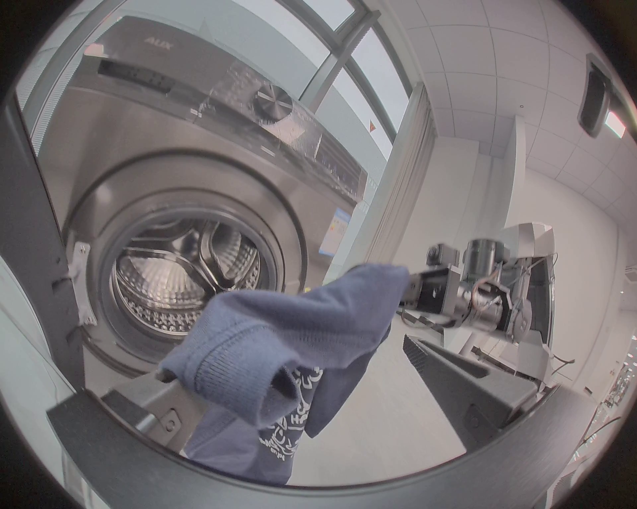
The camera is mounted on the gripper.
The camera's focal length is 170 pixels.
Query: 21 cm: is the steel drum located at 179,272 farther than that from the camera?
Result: yes
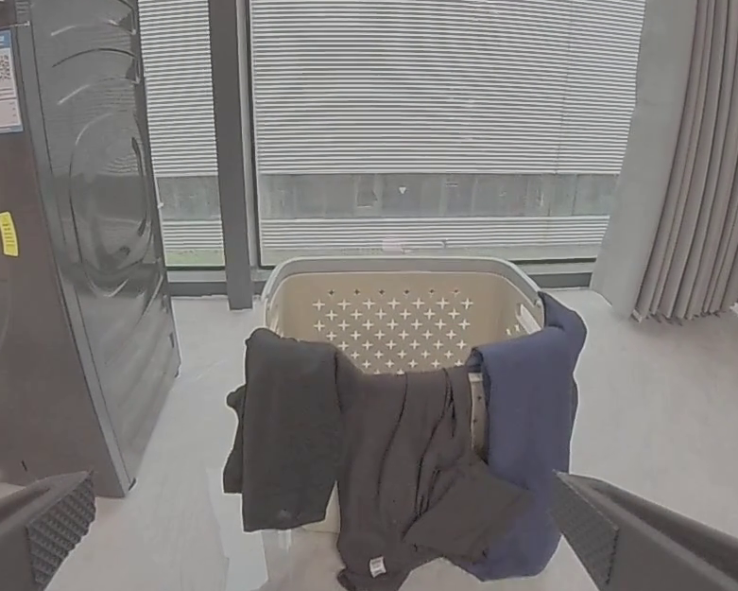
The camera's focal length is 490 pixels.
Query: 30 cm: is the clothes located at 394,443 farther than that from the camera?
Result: yes
